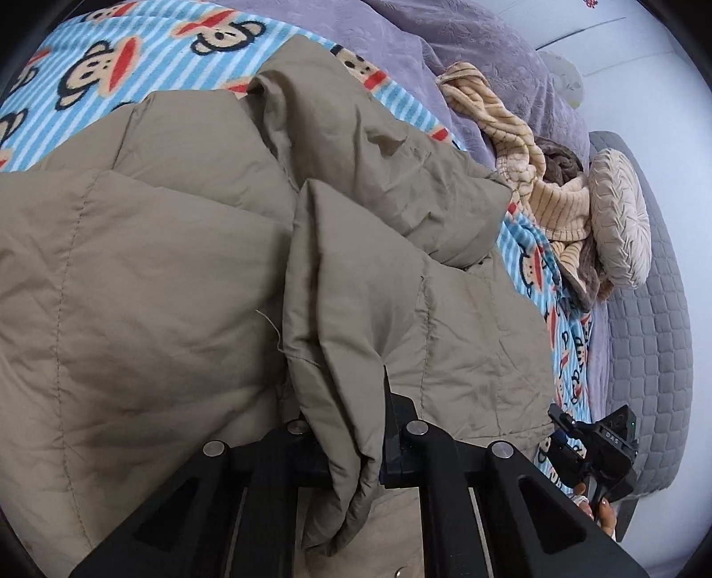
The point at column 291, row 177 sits 12.6 cm from the camera.
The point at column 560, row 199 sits 40.0 cm from the camera.
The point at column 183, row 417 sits 7.9 cm from the camera.
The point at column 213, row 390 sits 8.5 cm from the camera.
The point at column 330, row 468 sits 6.7 cm from the camera.
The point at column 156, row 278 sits 7.4 cm from the camera.
